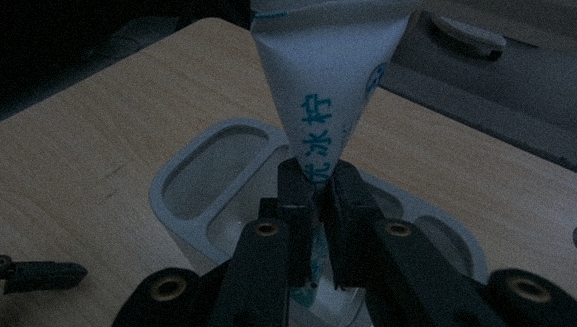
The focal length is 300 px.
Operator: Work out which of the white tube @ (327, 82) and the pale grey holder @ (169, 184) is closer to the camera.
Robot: the white tube
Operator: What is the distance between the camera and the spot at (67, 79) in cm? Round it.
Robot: 127cm
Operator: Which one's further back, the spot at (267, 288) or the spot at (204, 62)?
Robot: the spot at (204, 62)
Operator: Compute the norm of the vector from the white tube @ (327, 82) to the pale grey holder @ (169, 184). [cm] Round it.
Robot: 11cm
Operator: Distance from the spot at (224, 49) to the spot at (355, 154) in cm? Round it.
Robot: 24cm
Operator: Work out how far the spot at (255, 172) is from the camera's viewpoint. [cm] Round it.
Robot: 15cm
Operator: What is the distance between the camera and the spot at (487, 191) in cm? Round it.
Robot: 29cm
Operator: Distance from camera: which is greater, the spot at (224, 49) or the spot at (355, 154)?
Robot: the spot at (224, 49)
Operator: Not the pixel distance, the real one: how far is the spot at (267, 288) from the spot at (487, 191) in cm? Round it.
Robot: 31cm
